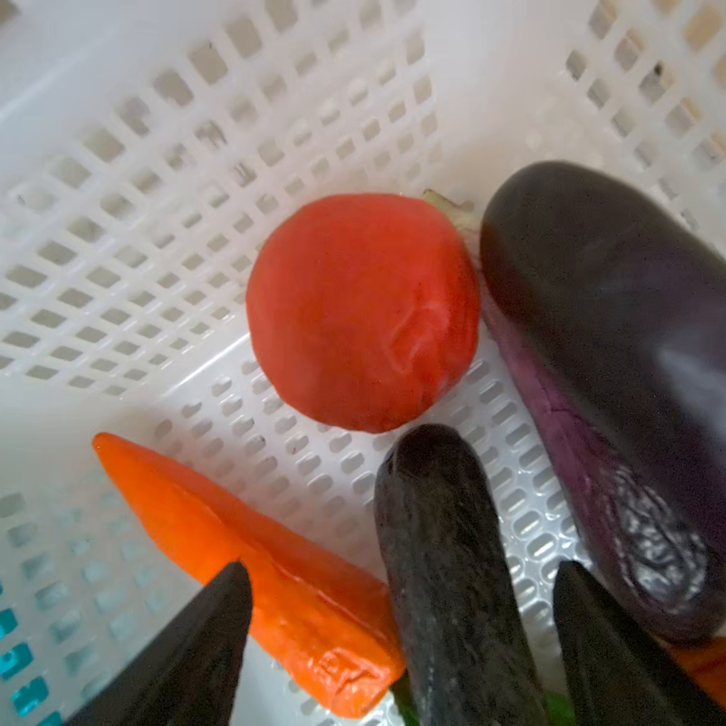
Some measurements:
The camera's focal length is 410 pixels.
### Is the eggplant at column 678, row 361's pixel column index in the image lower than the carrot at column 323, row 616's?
no

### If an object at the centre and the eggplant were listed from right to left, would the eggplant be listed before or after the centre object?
before

